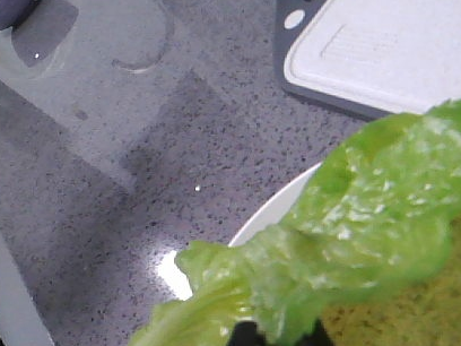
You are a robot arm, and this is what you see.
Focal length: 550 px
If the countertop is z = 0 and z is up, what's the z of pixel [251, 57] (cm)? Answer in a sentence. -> It's 0.0 centimetres up.
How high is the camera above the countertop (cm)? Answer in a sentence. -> It's 18.5 centimetres up.
